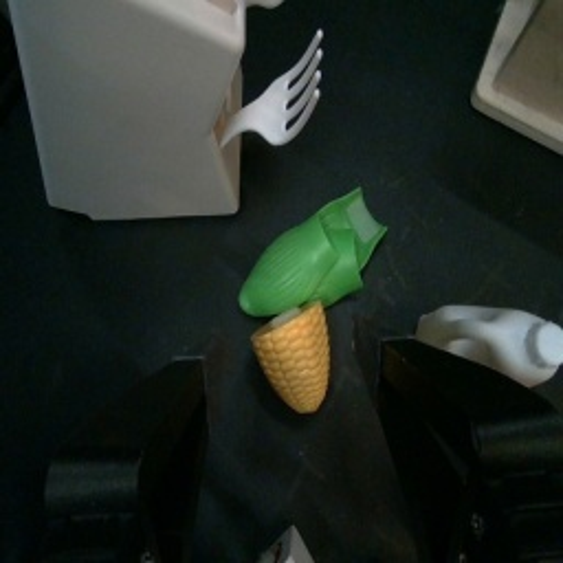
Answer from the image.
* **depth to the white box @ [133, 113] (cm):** 13.0
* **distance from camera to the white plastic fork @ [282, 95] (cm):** 13.4
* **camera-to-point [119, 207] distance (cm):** 19.3
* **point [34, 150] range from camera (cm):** 22.5
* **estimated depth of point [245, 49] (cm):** 22.7
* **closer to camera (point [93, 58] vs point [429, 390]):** point [429, 390]
